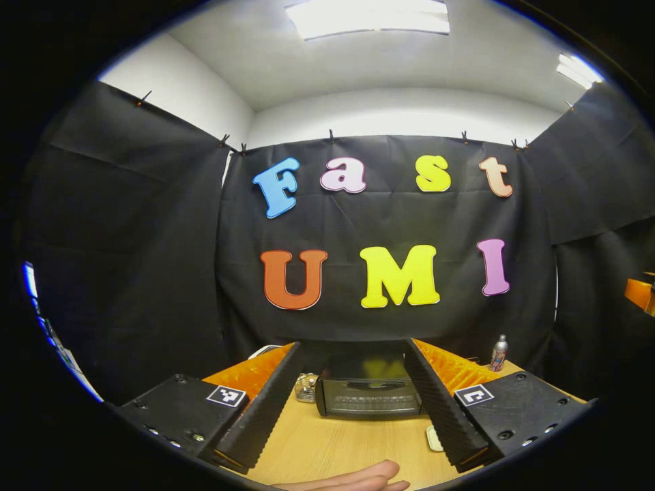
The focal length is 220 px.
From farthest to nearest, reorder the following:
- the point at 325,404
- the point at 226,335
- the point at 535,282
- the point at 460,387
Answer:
the point at 226,335 → the point at 535,282 → the point at 325,404 → the point at 460,387

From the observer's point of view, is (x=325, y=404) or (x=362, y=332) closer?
(x=325, y=404)

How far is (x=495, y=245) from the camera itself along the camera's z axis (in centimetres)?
75.8

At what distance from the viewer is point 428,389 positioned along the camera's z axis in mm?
79

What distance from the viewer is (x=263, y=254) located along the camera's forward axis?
3.293 ft

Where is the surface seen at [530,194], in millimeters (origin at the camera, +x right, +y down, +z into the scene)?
(1001, -307, 708)

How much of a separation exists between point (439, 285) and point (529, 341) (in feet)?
2.03

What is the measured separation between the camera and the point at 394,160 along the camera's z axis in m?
1.01

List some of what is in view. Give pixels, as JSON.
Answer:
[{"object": "electric oven", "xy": [368, 395]}]

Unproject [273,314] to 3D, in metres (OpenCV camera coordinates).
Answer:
(-0.252, 0.355, 0.935)

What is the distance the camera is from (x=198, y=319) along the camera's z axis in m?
0.82

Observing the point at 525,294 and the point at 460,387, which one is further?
the point at 525,294

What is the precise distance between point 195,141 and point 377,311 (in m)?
1.28

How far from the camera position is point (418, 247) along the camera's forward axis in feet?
2.88

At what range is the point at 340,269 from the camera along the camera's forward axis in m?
0.93

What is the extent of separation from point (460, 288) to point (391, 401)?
1.974 ft

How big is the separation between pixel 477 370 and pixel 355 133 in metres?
1.32

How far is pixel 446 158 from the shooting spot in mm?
942
